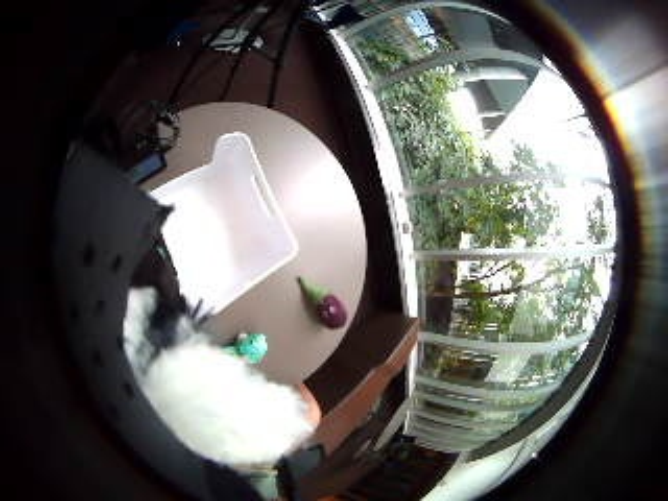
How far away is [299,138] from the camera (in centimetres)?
46.5

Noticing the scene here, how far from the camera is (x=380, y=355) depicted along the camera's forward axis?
0.927 meters

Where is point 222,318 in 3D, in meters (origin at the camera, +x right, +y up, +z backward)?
(-0.274, -0.181, -0.290)

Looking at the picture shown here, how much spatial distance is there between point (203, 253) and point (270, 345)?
0.295 metres

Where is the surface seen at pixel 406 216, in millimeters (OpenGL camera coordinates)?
(696, 263, -1545)

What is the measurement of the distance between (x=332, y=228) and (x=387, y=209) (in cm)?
84.6

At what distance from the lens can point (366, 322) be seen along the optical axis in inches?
54.07

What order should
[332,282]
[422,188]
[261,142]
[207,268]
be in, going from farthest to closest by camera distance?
[422,188]
[332,282]
[261,142]
[207,268]

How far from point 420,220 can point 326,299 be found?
1.454m

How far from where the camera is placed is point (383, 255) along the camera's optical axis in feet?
4.614

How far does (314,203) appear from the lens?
501 mm

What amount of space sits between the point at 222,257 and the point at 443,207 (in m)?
1.703

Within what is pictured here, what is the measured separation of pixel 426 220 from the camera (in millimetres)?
1502

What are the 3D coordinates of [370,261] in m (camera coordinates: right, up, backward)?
(0.308, -0.201, -1.508)

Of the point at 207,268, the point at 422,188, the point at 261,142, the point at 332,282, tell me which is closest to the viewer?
the point at 207,268

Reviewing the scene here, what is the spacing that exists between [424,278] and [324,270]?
1.606 metres

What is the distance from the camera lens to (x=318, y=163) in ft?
1.697

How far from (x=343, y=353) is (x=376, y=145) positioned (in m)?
1.642

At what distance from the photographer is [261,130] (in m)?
0.372

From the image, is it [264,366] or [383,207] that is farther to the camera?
[383,207]

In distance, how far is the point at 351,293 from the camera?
609mm

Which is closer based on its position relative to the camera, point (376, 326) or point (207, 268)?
point (207, 268)

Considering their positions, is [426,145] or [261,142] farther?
[426,145]
